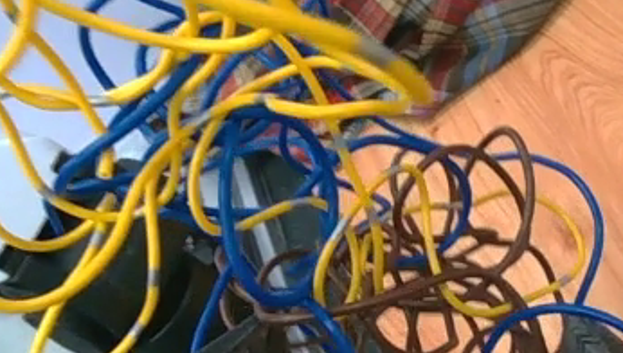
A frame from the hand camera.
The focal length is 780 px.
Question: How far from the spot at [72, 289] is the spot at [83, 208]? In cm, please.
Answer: They're about 3.6 cm apart.

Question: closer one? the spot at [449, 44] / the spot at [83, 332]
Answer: The spot at [83, 332] is closer to the camera.

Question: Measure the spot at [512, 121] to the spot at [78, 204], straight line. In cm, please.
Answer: Looks like 23.2 cm.

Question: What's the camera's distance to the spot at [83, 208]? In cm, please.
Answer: Roughly 36.1 cm.

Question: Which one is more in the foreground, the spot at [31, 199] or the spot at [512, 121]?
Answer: The spot at [31, 199] is in front.

